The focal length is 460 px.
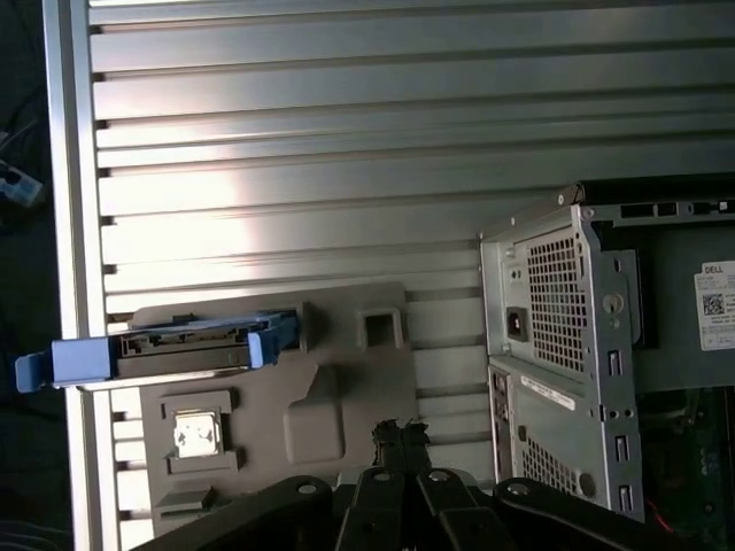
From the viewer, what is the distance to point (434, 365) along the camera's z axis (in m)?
0.370

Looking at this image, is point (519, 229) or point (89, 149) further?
point (89, 149)

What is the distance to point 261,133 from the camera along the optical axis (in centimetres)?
37.2

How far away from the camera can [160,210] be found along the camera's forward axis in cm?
36.8

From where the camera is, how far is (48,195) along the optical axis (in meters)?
1.162

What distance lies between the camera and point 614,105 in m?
0.379

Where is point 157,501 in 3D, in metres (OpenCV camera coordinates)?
(-0.164, 0.172, 0.353)

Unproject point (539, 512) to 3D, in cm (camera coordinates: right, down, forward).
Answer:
(3.8, 5.1, 10.0)

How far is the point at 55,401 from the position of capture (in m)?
1.157

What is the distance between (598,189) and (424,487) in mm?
159

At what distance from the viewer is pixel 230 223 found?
1.212 ft

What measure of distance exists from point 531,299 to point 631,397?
113 mm

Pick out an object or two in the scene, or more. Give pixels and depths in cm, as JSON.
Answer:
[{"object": "grey fixture plate", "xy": [346, 346], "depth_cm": 36.3}, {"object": "ribbed table", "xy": [288, 150], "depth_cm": 37.2}, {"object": "disk", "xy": [196, 346], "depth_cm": 21.4}]

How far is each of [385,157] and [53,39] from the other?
0.945 ft

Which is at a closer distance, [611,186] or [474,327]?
[611,186]

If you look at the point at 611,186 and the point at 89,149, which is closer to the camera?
the point at 611,186

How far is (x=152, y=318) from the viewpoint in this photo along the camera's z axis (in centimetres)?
35.9

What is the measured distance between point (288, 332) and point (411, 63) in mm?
247
